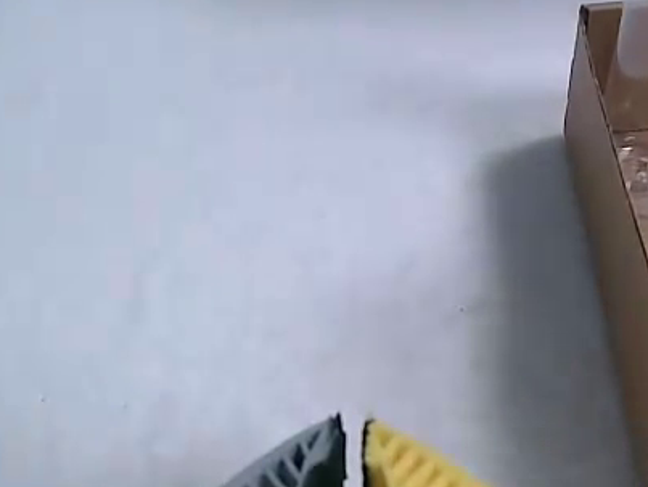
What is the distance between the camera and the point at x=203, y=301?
25.5cm, roughly.
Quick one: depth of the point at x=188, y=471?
Estimated at 21.2cm.
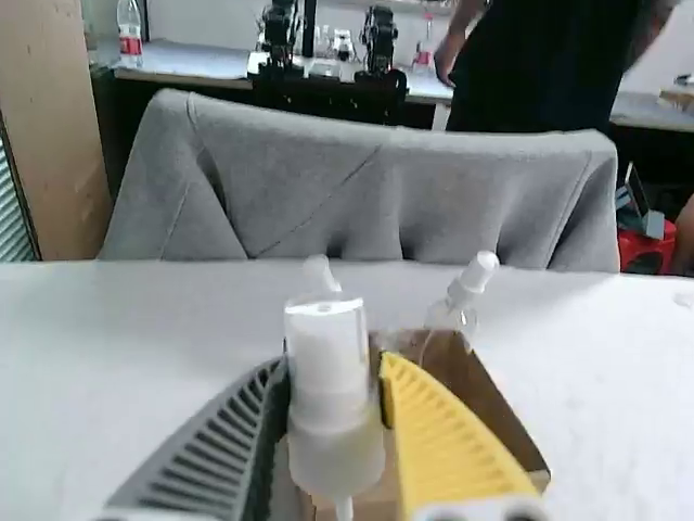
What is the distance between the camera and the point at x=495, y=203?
57.7cm, roughly.
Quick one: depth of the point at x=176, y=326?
Estimated at 48.2cm.
